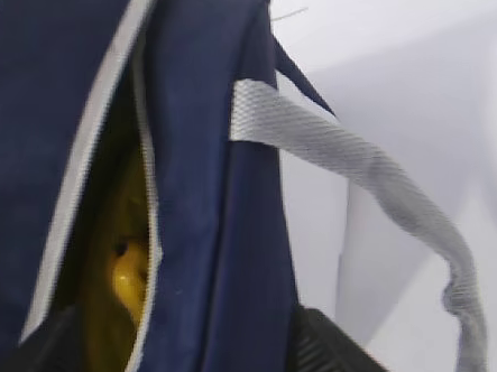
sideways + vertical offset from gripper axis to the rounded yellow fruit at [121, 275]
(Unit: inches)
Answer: Aligning the claw with the rounded yellow fruit at [121, 275] in the gripper's frame takes 1.0 inches to the left and 1.9 inches down.
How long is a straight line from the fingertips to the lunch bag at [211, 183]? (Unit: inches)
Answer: About 2.4 inches from the lunch bag at [211, 183].
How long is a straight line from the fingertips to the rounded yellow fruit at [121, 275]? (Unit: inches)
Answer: About 5.1 inches from the rounded yellow fruit at [121, 275].
